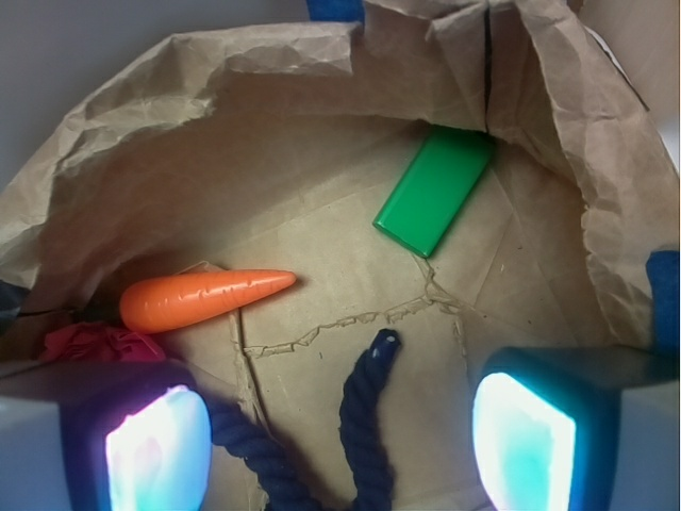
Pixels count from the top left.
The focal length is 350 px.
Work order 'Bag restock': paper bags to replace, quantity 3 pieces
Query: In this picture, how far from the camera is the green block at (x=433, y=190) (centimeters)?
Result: 16.1
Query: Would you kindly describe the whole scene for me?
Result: The camera looks down into a crumpled brown paper bag holding an orange carrot, a green rectangular block, a dark blue rope and something crinkled and red. Two glowing gripper fingers reach in from the bottom corners. Bits of blue show at the bag's edges.
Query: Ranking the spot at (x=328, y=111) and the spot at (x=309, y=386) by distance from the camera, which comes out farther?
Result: spot at (x=309, y=386)
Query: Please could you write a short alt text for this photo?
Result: A gripper reaches into an open paper bag with a few colorful objects inside.
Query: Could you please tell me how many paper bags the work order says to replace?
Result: 3 pieces
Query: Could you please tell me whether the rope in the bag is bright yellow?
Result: No, it is dark blue.
